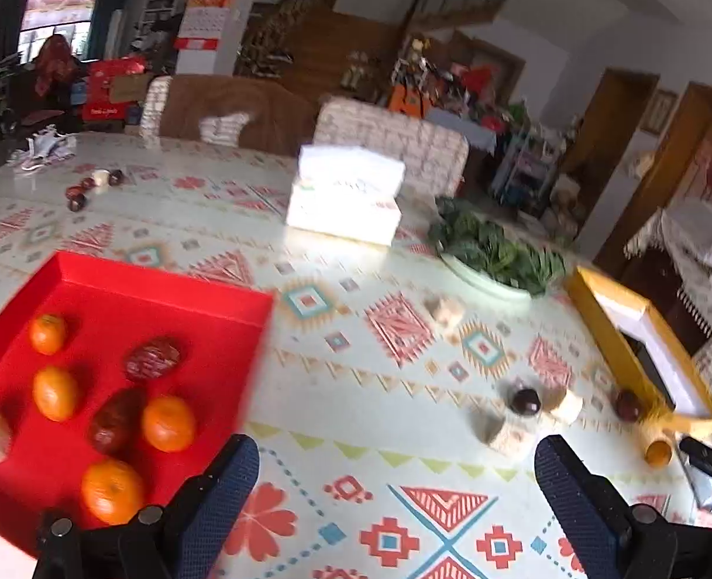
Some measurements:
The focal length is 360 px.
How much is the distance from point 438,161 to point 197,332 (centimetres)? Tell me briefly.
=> Around 83.2 centimeters, point to point.
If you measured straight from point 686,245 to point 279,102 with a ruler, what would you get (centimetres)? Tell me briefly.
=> Roughly 176.5 centimeters in a straight line.
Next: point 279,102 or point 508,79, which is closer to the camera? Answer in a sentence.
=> Pretty sure it's point 279,102.
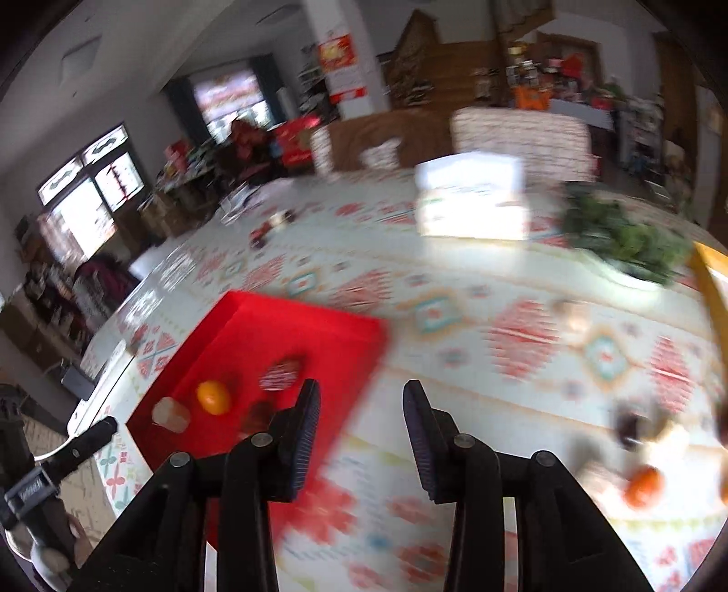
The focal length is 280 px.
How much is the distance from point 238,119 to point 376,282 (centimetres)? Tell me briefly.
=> Around 367.1 centimeters, point to point.
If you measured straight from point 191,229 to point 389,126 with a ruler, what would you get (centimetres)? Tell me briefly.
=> Roughly 387.7 centimeters in a straight line.
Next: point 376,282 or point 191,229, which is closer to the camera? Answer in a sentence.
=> Pretty sure it's point 376,282.
